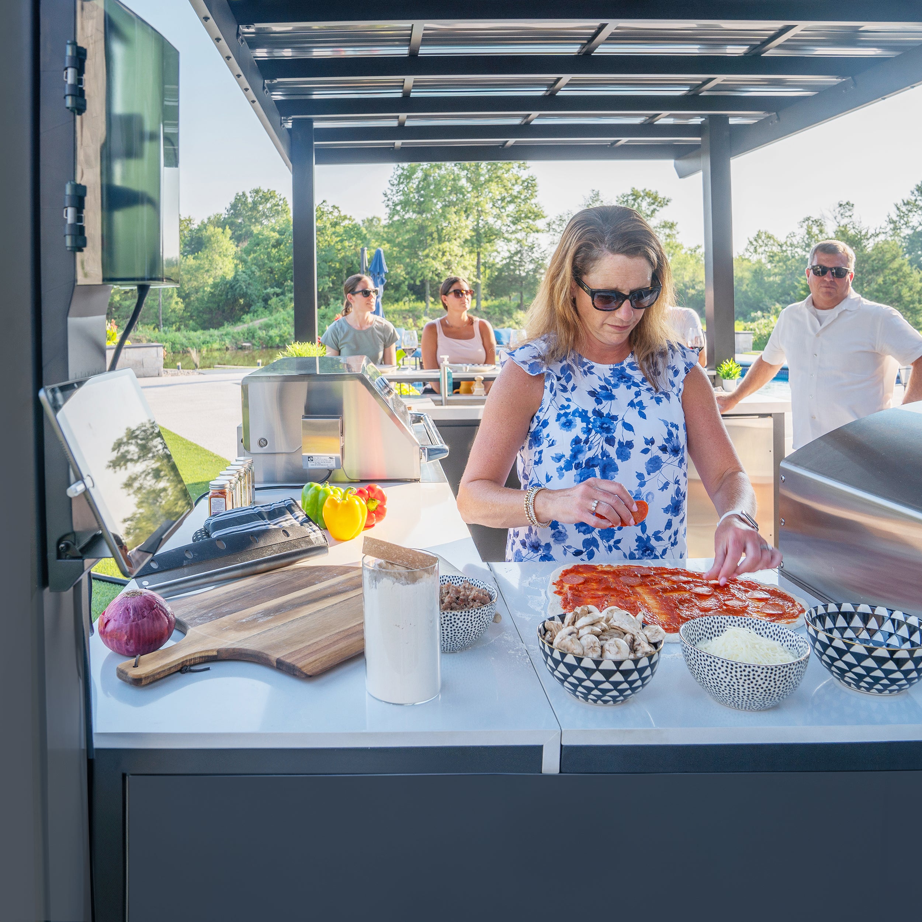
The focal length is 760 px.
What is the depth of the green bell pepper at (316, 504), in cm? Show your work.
Edge pixels: (340, 487), (320, 528)
True size: about 12.6 cm
Size in the image = sqrt((340 - 320)^2 + (528 - 487)^2) = 46 px
Distance = focal length * true size / size in the image = 760 * 12.6 / 46 = 208.2 cm
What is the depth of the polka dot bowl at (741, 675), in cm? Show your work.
Edge pixels: (681, 651), (810, 651)
True size: about 17.2 cm
Size in the image = 810 - 681 = 129 px
Distance = focal length * true size / size in the image = 760 * 17.2 / 129 = 101.3 cm
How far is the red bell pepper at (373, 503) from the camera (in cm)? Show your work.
Edge pixels: (361, 487), (371, 527)
True size: about 12.1 cm
Size in the image = sqrt((371 - 361)^2 + (527 - 487)^2) = 41 px
Distance = focal length * true size / size in the image = 760 * 12.1 / 41 = 224.3 cm
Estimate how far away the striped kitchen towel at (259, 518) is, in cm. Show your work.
Edge pixels: (192, 537), (311, 520)
True size: about 29.0 cm
Size in the image = sqrt((311 - 192)^2 + (537 - 520)^2) = 120 px
Distance = focal length * true size / size in the image = 760 * 29.0 / 120 = 183.7 cm
